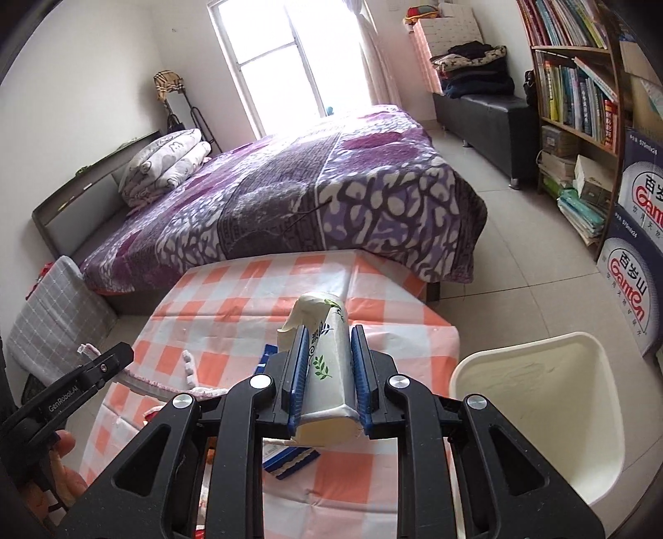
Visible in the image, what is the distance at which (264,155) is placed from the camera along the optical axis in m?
1.00

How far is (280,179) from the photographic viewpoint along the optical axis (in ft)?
1.96

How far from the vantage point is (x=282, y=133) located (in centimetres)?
152.6

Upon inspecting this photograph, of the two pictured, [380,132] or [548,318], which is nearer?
[548,318]

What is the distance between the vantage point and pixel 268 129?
2.31 meters

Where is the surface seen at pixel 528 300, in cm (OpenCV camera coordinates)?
(51.7, 7.8, 52.0)

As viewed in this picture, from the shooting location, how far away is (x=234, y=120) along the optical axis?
218.4 cm

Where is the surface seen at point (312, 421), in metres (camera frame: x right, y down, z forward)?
(-0.007, 0.053, 0.080)

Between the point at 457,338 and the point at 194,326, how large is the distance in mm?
419

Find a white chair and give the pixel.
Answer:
[538, 414]

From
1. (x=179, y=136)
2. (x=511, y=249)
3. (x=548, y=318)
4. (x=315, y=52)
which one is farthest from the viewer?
(x=315, y=52)

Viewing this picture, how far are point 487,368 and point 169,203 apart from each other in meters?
1.40

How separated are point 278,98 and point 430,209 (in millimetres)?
2422

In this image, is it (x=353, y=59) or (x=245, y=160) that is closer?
(x=245, y=160)

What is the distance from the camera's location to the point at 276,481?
195 mm

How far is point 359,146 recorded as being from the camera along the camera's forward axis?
0.63 metres

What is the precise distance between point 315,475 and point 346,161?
600 mm

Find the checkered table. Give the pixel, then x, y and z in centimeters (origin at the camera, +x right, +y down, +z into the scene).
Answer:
[373, 476], at (3.9, 19.4, 18.1)

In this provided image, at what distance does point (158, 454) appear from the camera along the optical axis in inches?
1.79
